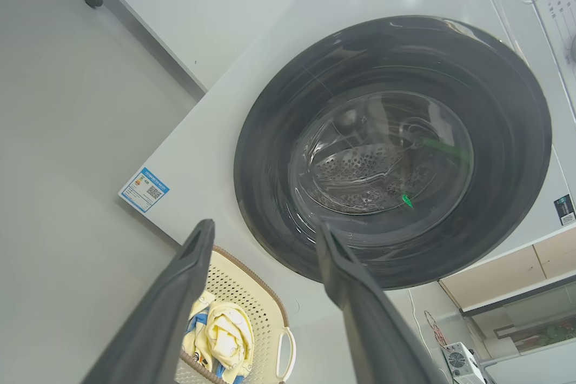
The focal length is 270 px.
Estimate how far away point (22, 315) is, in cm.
36.7
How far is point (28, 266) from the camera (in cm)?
40.3
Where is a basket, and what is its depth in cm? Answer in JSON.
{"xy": [269, 303], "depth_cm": 59.4}
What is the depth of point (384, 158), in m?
0.47
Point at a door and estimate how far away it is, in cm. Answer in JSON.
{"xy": [512, 130], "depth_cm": 36.5}
